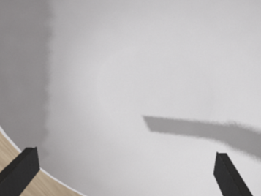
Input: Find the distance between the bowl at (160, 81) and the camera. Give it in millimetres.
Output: The depth is 137 millimetres.
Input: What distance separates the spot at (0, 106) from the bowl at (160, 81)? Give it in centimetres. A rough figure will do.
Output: approx 10 centimetres
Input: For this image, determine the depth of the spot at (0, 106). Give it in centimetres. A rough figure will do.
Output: Around 14 centimetres.
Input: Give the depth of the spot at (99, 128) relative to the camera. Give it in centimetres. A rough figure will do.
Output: 18 centimetres.
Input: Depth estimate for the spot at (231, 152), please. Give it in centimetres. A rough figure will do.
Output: It's 15 centimetres away.
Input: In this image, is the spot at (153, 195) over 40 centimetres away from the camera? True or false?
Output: false
